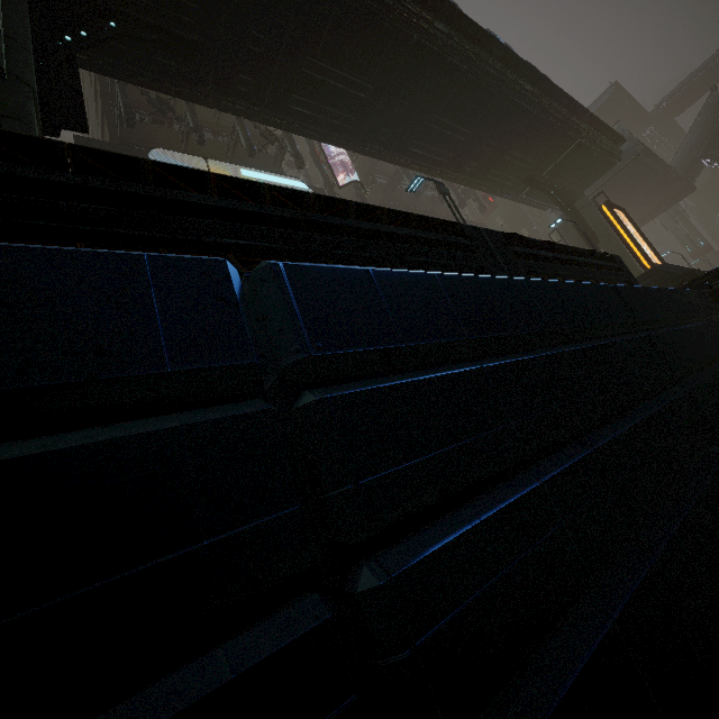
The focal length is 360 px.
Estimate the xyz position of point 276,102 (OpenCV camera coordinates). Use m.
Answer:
(-2.87, -8.93, 12.51)

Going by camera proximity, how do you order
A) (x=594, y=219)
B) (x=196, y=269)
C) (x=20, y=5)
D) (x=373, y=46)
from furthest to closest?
(x=594, y=219)
(x=373, y=46)
(x=20, y=5)
(x=196, y=269)

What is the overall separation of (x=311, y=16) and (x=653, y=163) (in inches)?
1404

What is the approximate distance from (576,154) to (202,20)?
2073 centimetres

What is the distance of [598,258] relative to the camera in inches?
339

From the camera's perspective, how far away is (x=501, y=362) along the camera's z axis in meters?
3.12

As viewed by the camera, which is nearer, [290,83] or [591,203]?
[290,83]

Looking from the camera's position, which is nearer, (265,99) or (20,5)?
(20,5)

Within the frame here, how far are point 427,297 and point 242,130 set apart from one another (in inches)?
786

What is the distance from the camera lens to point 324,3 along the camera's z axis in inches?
413

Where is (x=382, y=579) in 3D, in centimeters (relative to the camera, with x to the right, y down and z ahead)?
(11, 105, 172)

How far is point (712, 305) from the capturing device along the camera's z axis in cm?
966

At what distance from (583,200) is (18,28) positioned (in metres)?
25.4

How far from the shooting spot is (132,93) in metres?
18.8

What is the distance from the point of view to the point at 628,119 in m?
48.1

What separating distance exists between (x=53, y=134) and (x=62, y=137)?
8731cm

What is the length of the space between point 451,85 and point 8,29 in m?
13.8

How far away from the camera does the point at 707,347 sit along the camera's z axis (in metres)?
7.12

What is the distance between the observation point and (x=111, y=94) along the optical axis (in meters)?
18.1

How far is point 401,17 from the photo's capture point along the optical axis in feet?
37.7

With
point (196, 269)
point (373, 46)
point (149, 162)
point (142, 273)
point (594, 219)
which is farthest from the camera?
point (594, 219)

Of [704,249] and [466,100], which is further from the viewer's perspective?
[704,249]

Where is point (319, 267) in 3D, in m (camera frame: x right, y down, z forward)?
(-0.28, -0.63, 2.49)
